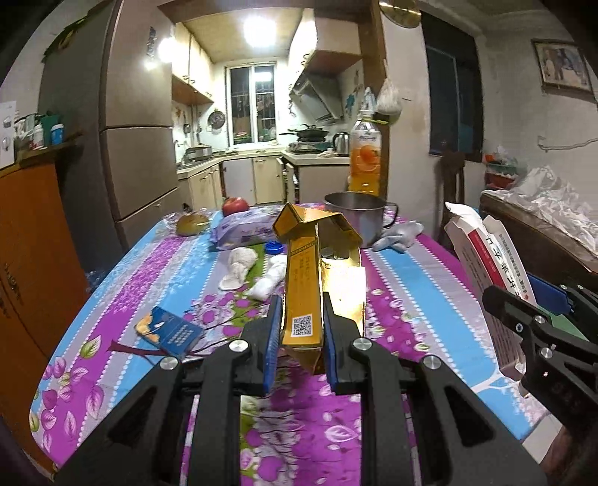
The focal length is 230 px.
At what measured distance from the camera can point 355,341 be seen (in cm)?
7.6

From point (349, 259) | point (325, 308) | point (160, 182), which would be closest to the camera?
point (325, 308)

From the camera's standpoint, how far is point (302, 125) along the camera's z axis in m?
2.41

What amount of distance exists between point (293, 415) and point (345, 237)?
0.17 m

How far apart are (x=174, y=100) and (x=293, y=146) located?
5.394ft

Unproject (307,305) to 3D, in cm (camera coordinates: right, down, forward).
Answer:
(0.3, 2.7, 10.5)

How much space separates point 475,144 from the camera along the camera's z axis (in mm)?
1499

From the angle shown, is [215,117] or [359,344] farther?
[215,117]

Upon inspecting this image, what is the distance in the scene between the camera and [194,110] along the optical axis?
8.653 feet

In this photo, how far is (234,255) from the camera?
379 millimetres

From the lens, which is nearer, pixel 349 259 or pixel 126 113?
pixel 349 259

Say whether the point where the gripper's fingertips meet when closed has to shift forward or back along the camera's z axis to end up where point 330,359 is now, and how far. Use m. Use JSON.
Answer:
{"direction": "back", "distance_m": 0.059}

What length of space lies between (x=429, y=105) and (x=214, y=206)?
213.5cm

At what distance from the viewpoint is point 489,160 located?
139.2cm

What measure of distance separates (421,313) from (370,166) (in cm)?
40.3

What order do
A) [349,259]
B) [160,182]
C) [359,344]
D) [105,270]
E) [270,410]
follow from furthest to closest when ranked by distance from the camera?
[160,182], [105,270], [270,410], [349,259], [359,344]

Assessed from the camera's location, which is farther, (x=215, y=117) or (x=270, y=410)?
(x=215, y=117)

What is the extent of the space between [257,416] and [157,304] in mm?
245

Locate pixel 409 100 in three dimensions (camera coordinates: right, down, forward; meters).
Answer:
(0.731, -0.991, 1.183)

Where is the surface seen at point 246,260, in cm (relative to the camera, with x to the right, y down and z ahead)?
(-9.1, 2.2, 37.4)

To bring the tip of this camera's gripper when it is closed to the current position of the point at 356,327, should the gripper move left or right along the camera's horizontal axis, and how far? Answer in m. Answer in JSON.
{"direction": "right", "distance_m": 0.023}

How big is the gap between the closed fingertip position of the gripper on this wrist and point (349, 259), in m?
0.04

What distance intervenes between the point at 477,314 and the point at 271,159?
9.559 ft

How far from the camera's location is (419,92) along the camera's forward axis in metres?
1.16

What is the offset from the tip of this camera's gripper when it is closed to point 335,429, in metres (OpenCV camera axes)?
(0.031, 0.130, 0.026)

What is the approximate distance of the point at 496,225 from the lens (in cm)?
12.8

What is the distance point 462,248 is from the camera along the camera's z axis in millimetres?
132
